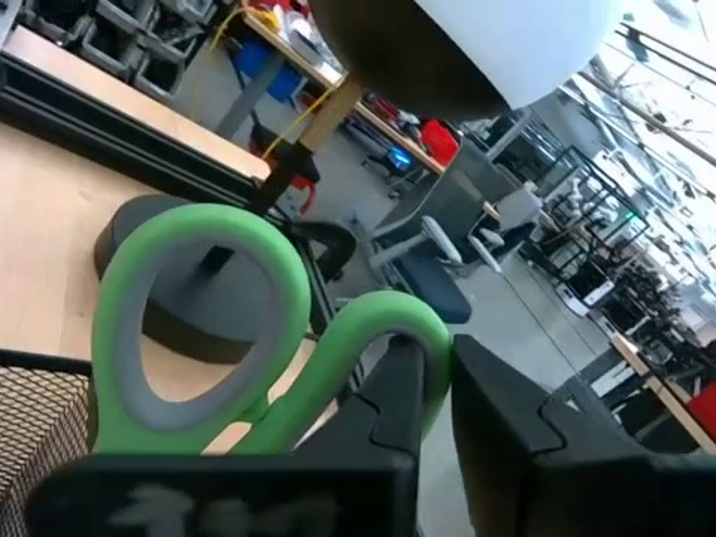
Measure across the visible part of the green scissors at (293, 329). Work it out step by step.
Physical size ≈ 7.1 cm
Endpoints: (93, 329), (446, 329)
Size in the image = 446 - 93 = 353 px
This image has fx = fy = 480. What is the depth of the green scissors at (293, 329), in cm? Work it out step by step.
Depth = focal length × physical size / size in the image = 480 × 7.1 / 353 = 9.7 cm
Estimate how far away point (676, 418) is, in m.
2.036
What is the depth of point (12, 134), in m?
0.351
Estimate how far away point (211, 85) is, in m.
2.986
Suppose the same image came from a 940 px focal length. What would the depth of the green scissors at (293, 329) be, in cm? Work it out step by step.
Depth = focal length × physical size / size in the image = 940 × 7.1 / 353 = 18.9 cm
